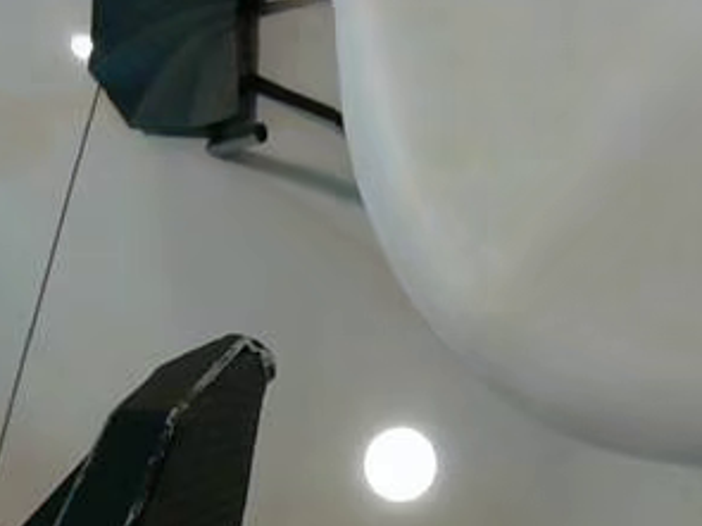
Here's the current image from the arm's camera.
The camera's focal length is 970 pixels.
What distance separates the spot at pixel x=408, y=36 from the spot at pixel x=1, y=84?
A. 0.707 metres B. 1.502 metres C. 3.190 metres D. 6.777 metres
A

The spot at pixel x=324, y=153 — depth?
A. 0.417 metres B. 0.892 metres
B

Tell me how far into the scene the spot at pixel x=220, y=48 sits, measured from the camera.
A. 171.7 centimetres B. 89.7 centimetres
B

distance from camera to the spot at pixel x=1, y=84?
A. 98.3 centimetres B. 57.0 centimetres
A

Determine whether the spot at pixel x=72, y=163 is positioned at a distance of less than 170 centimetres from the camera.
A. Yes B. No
A

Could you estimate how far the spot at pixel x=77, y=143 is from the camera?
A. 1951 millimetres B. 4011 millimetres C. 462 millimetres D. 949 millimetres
D

